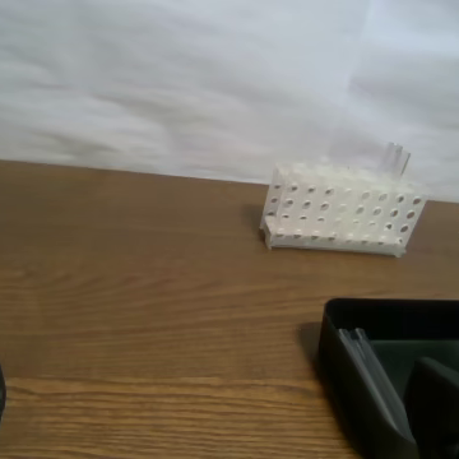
Input: Is the white perforated plastic rack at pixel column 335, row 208 inside 300mm of the manipulator's finger tips?
Output: no
